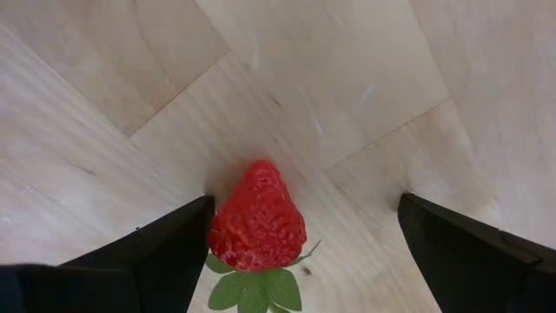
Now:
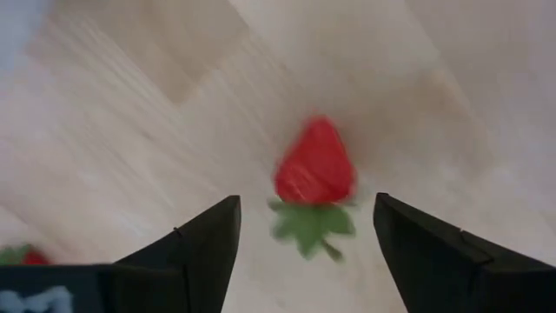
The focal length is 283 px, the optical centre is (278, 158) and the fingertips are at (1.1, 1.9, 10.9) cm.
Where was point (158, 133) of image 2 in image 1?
[103, 168]
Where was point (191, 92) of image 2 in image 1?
[148, 120]
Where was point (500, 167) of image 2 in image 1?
[493, 212]
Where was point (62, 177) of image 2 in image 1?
out of view
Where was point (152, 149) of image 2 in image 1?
[95, 186]
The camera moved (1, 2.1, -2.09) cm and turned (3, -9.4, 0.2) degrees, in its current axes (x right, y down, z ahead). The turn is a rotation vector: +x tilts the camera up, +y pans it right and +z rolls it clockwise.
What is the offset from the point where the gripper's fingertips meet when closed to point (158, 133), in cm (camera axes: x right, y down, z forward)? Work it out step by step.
Same point in image 1: (103, 168)
Lens distortion: small
Corrected for the turn = (103, 168) rotated by (-3, 9.4, -0.2) degrees = (161, 182)
Shift in y = 182 - 133 = 49 px
Pixels from centre = 182 - 158 = 24 px
Depth = (focal length * move down - pixels from centre * move ahead) / shift = (283 * 2.1 - 24 * (-2.09)) / 49 = (594.3 - (-50.16)) / 49 = 644.46 / 49 = 13.2 cm
Right of the camera = (x - centre x) * depth / focal length = (158 - 278) * 13.2 / 283 = -5.6 cm
Down from the camera = (y - centre y) * depth / focal length = (133 - 158) * 13.2 / 283 = -1.2 cm
From the fingertips = (right, down, depth) - fingertips = (-5.6, -1.2, 13.2) - (1.1, 1.9, 10.9) = (-6.7, -3.1, 2.3) cm
Between the fingers? no
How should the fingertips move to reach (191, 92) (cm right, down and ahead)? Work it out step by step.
Same point in image 1: (148, 120)
Lens distortion: small
Corrected for the turn = (148, 120) rotated by (-3, 9.4, -0.2) degrees = (201, 137)
Shift in y = 137 - 92 = 45 px
Pixels from centre = 137 - 158 = -21 px
Depth = (focal length * move down - pixels from centre * move ahead) / shift = (283 * 2.1 - (-21) * (-2.09)) / 45 = (594.3 - 43.89) / 45 = 550.41 / 45 = 12.2 cm
Right of the camera = (x - centre x) * depth / focal length = (191 - 278) * 12.2 / 283 = -3.8 cm
Down from the camera = (y - centre y) * depth / focal length = (92 - 158) * 12.2 / 283 = -2.8 cm
From the fingertips = (right, down, depth) - fingertips = (-3.8, -2.8, 12.2) - (1.1, 1.9, 10.9) = (-4.9, -4.7, 1.3) cm
Between the fingers? no
